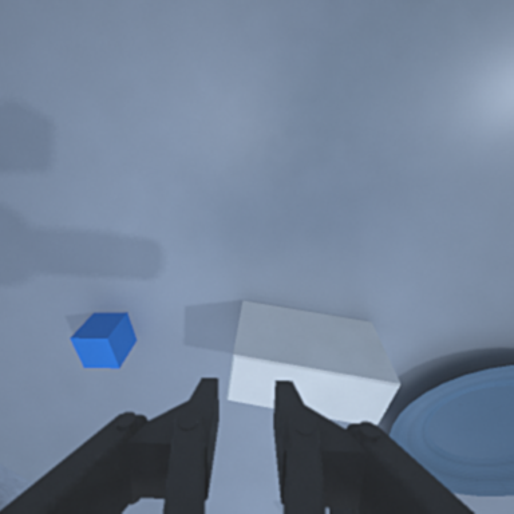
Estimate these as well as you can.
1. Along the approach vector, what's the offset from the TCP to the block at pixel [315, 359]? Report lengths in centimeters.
7.3
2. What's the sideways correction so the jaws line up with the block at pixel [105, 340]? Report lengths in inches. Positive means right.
-4.1
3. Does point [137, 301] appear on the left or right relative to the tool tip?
left
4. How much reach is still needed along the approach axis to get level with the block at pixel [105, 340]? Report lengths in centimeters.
10.4
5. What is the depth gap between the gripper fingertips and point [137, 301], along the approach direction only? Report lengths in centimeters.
13.0
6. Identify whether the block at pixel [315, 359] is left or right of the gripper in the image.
right
